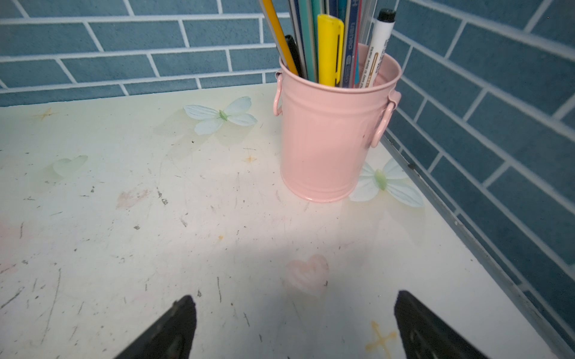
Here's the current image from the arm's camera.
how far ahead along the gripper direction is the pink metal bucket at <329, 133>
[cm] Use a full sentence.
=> The pink metal bucket at <329, 133> lies ahead of the gripper tips, along the gripper axis, by 9.6 cm.
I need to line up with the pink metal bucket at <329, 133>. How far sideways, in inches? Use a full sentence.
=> To be in line with the pink metal bucket at <329, 133>, the fingertips should slide 1.2 in to the right.
